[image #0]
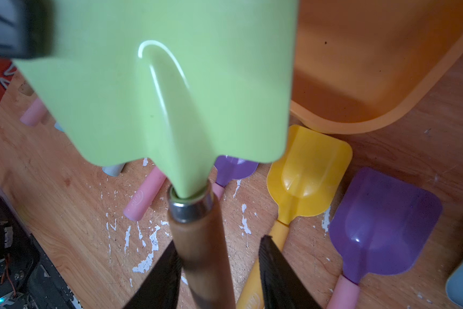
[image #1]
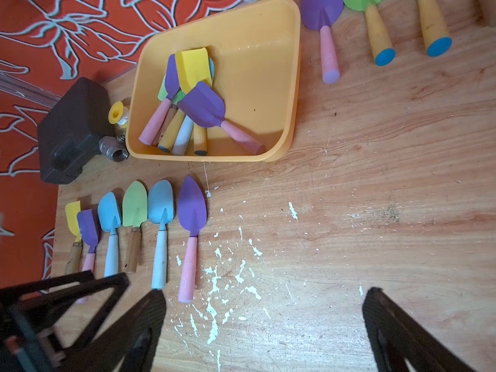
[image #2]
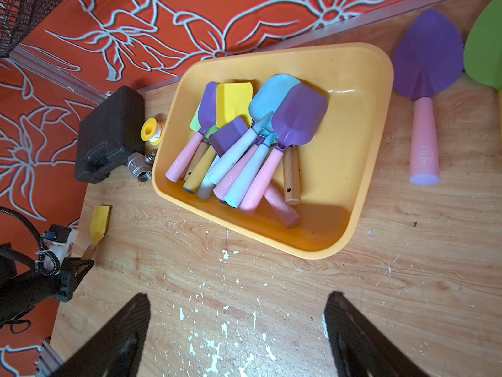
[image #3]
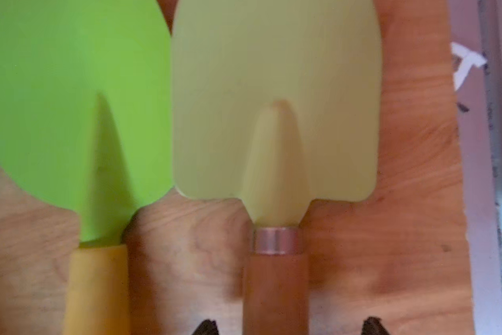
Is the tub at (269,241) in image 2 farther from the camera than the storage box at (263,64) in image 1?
No
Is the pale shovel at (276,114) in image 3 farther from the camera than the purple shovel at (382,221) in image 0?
No
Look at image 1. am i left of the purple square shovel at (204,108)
No
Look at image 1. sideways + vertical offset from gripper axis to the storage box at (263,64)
0.007m to the left, 0.096m up
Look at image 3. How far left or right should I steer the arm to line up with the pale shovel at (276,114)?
0.006m to the left
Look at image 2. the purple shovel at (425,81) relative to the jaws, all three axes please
0.234m to the right, 0.077m up, 0.229m forward
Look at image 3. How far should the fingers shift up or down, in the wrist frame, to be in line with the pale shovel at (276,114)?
0.065m up
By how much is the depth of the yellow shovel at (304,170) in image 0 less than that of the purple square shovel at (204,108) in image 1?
0.208m
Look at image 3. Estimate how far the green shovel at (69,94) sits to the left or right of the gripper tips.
0.079m to the left
